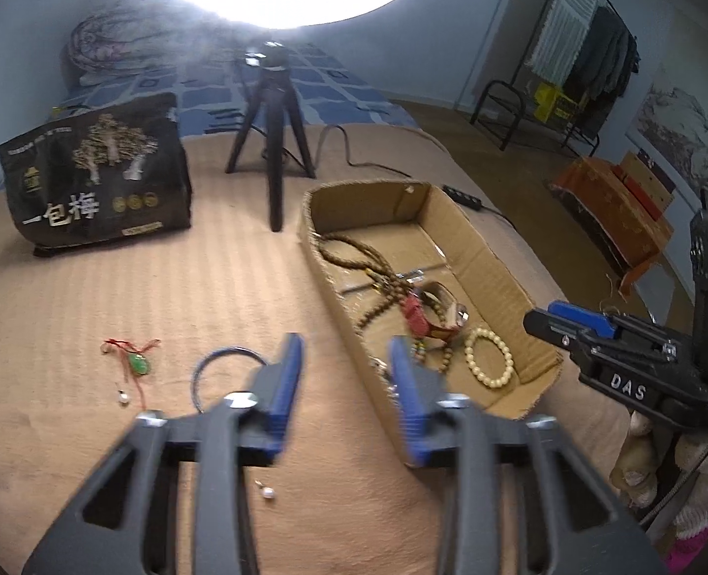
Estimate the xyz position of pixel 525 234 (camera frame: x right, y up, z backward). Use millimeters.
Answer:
(682, 200, -1054)

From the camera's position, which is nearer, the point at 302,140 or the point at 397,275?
the point at 397,275

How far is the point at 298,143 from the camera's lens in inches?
13.53

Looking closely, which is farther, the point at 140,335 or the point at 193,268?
the point at 193,268

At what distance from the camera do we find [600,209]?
1137mm

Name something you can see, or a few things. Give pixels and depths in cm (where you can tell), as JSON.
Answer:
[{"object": "red-strapped watch", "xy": [425, 317]}, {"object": "dark bangle", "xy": [226, 359]}, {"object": "black snack bag", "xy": [97, 177], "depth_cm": 20.9}, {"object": "cream bead bracelet", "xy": [489, 356]}, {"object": "shallow cardboard box", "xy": [481, 245], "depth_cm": 30.4}, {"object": "tripod", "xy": [269, 152], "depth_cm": 28.8}]

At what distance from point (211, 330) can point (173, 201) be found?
0.140 m

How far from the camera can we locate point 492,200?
1146mm

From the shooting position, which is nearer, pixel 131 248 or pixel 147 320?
pixel 147 320

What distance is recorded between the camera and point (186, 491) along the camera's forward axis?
0.160 meters

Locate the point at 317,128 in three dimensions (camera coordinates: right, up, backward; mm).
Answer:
(-65, 285, -488)

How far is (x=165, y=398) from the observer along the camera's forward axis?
0.197 meters

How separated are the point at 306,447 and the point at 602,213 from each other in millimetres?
1681

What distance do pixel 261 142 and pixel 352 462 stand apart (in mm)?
449

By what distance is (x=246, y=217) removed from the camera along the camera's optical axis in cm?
33.0

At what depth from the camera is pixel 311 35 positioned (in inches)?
43.58

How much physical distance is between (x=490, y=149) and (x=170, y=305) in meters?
1.774

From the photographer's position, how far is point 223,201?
0.336 meters
